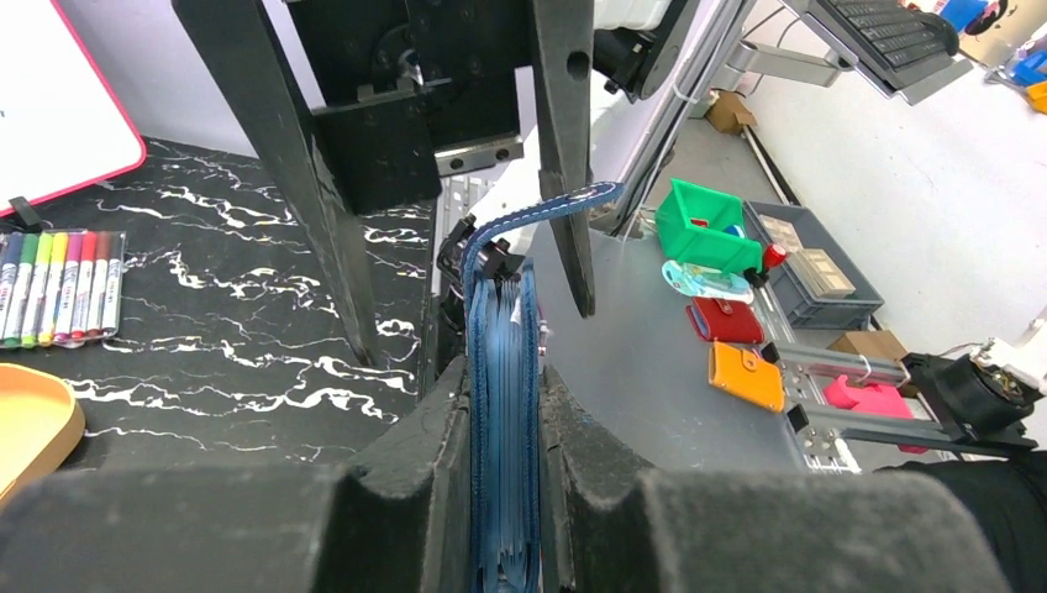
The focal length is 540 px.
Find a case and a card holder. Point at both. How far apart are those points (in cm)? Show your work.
Case: pixel (725, 321), depth ≈ 82.1 cm
Card holder: pixel (743, 373), depth ≈ 75.5 cm
Difference in the image plane ≈ 7.1 cm
Depth difference = 82.1 − 75.5 = 6.6 cm
Straight-line distance = √(difference in the image plane² + depth difference²) = √(7.1² + 6.6²) = 9.7 cm
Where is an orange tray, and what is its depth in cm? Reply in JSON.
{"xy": [41, 414], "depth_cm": 45.4}
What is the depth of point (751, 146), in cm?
346.6
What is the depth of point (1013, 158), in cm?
205.0
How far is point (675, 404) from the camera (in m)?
0.696
